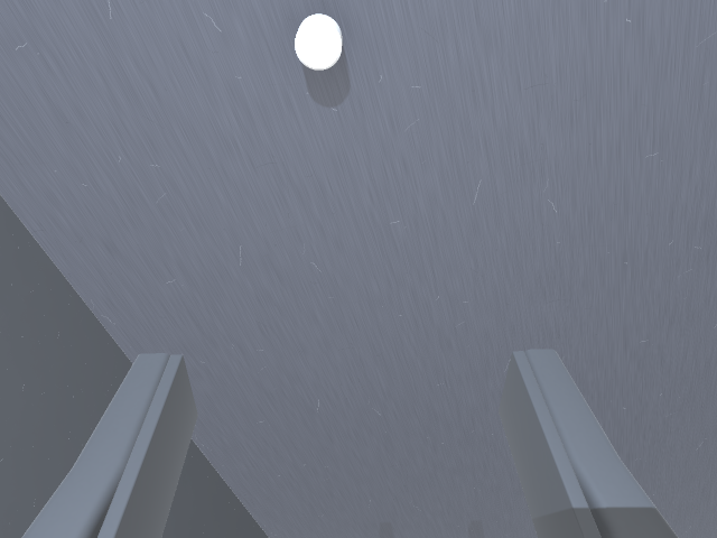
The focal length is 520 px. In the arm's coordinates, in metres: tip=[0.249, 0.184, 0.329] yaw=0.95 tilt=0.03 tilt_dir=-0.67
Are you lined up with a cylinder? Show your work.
Cylinder: pixel (318, 42)
Where the gripper would land: (347, 55)
Gap right in the picture ≈ -0.017 m
Gap up in the picture ≈ 0.013 m
Picture right, in the arm's axes = (cos(yaw), sin(yaw)) = (cos(0.95), sin(0.95)) = (0.582, 0.813)
Picture up, in the arm's axes = (-sin(yaw), cos(yaw)) = (-0.813, 0.582)
Move = gap right · picture right + gap up · picture up = -0.017 · (0.582, 0.813) + 0.013 · (-0.813, 0.582) = (-0.020, -0.006) m
Target = tip + move = (0.249, 0.184) + (-0.020, -0.006) = (0.229, 0.178) m
Length of the move = √((-0.020)² + (-0.006)²) = 0.021 m
Lined up (within 0.02 m)? 0.021 ≥ 0.02, so no
